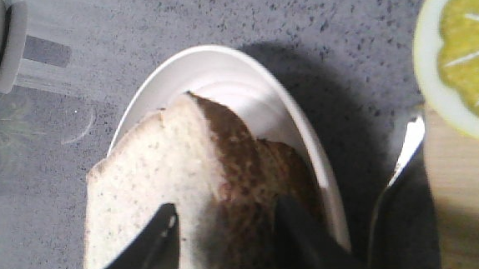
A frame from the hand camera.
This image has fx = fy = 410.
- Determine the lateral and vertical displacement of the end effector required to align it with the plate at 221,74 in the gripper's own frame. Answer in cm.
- 0.4 cm left, 2.2 cm up
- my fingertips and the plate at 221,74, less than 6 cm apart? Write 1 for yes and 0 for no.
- 0
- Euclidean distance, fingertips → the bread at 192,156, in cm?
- 3.0 cm
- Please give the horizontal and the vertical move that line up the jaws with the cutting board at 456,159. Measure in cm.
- 5.9 cm right, 2.2 cm up
